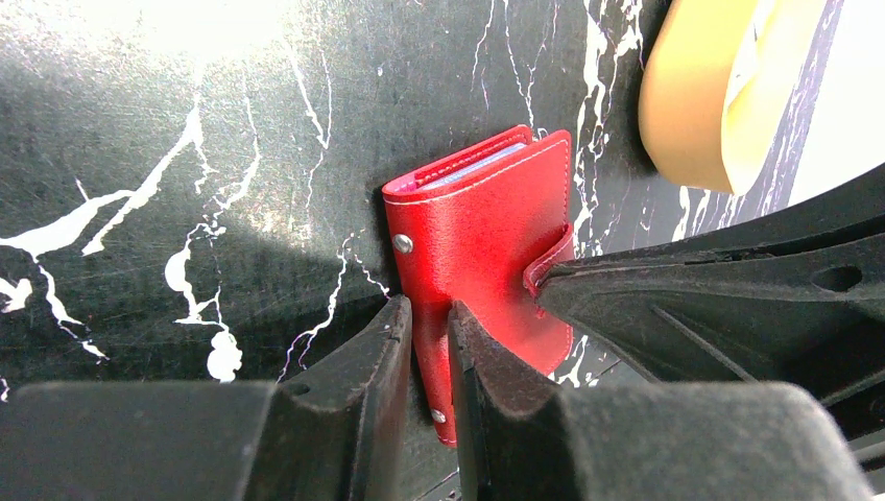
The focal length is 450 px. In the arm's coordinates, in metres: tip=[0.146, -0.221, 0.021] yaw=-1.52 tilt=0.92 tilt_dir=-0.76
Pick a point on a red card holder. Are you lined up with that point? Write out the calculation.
Red card holder: at (480, 229)
Spot straight below the gripper: (427, 308)
Error right in the image ≈ 0.013 m
Error up in the image ≈ 0.026 m
Image right, in the arm's axes = (cos(yaw), sin(yaw)) = (cos(-1.52), sin(-1.52)) = (0.051, -0.999)
Image up, in the arm's axes = (-sin(yaw), cos(yaw)) = (0.999, 0.051)
Move = error right × image right + error up × image up = 0.013 × (0.051, -0.999) + 0.026 × (0.999, 0.051) = (0.027, -0.012) m
Target = tip + move = (0.146, -0.221) + (0.027, -0.012) = (0.173, -0.233) m
Distance to move = √(0.027² + (-0.012)²) = 0.030 m
Lined up (within 0.02 m)? 0.030 ≥ 0.02, so no
